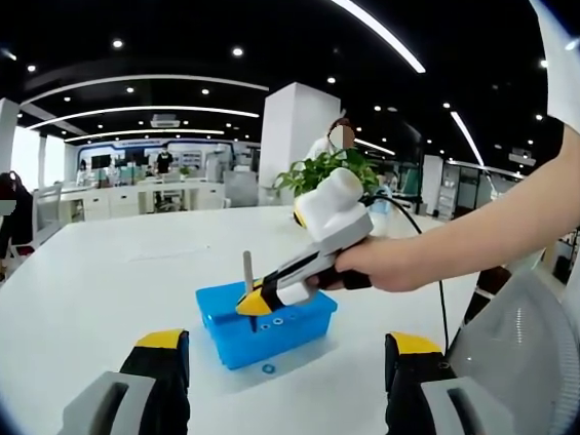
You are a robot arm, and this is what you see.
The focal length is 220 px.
Q1. From the viewpoint of this shot, is the point at (x=148, y=228) under 0.57 meters away?
A) No B) Yes
A1. A) No

Q2. What's the length of the vector from the point at (x=341, y=180) to the point at (x=205, y=134)?
A) 5.1 meters B) 10.7 meters
A2. A) 5.1 meters

Q3. What's the camera depth reading for the point at (x=205, y=134)?
A) 2.7 meters B) 4.5 meters
A3. B) 4.5 meters

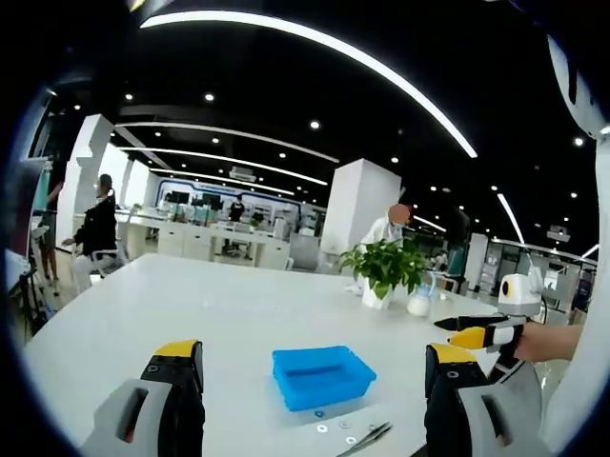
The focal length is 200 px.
Q4. From the viewpoint of this shot, is the blue container seen at (x=323, y=376) under 0.3 meters away?
A) No B) Yes
A4. A) No

Q5. What's the length of the vector from the point at (x=386, y=364) to the blue container seen at (x=323, y=376)?
A) 0.2 meters B) 0.4 meters
A5. A) 0.2 meters

Q6. What's the camera depth reading for the plant seen at (x=386, y=268)?
A) 1.1 meters B) 0.7 meters
A6. B) 0.7 meters

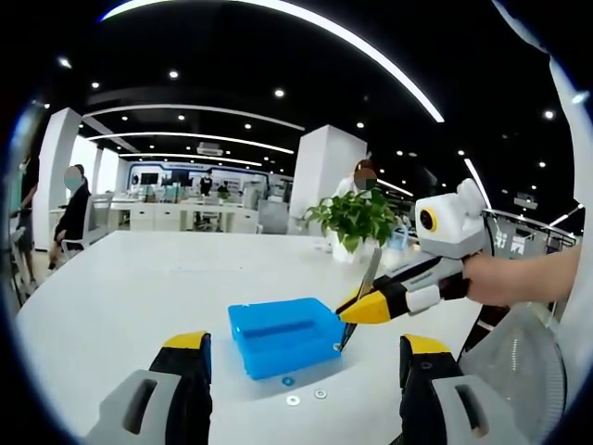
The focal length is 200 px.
Q7. From the viewpoint of this shot, is the blue container seen at (x=283, y=334) under 0.2 meters away?
A) Yes B) No
A7. B) No

Q8. What's the length of the vector from the blue container seen at (x=283, y=334) to the potted plant seen at (x=357, y=221)?
A) 0.5 meters B) 0.9 meters C) 1.4 meters D) 2.4 meters
A8. A) 0.5 meters

Q9. What's the camera depth reading for the potted plant seen at (x=357, y=221)?
A) 0.7 meters B) 1.0 meters C) 0.5 meters D) 1.5 meters
A9. A) 0.7 meters

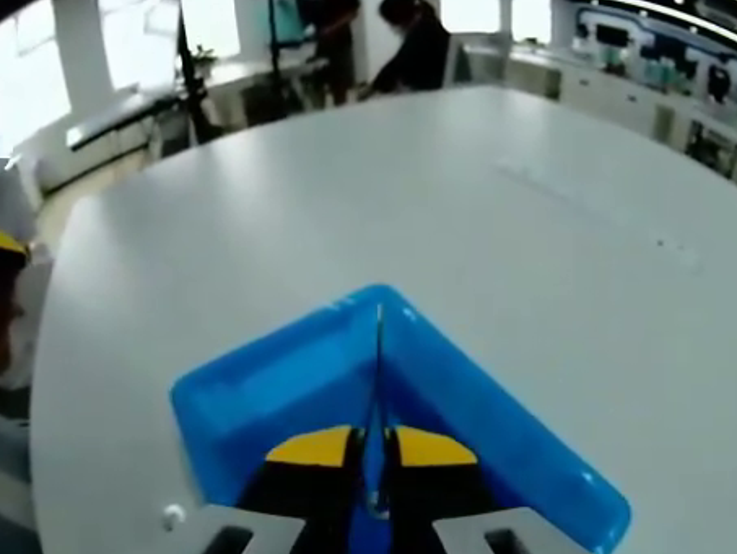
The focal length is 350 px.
Q10. From the viewpoint of this shot, is the point at (x=475, y=386) under 0.098 meters away?
A) Yes B) No
A10. B) No

Q11. What's the length of the vector from the point at (x=187, y=318) to the point at (x=457, y=160)?
A) 0.4 meters B) 0.2 meters
A11. A) 0.4 meters

Q12. What's the camera depth reading for the point at (x=334, y=118)?
A) 0.3 meters B) 0.7 meters
A12. B) 0.7 meters

